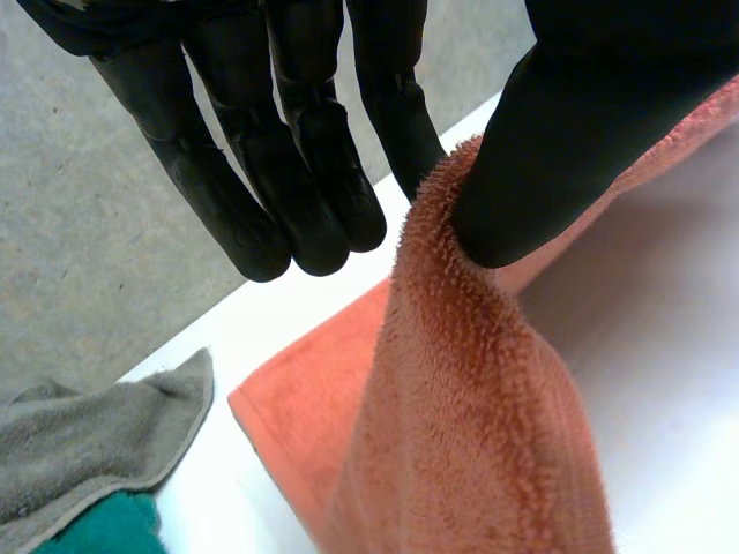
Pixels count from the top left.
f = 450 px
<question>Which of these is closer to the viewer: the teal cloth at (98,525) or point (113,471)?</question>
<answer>The teal cloth at (98,525).</answer>
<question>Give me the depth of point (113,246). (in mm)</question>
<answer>595 mm.</answer>
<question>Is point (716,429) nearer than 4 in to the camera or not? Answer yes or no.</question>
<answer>No.</answer>
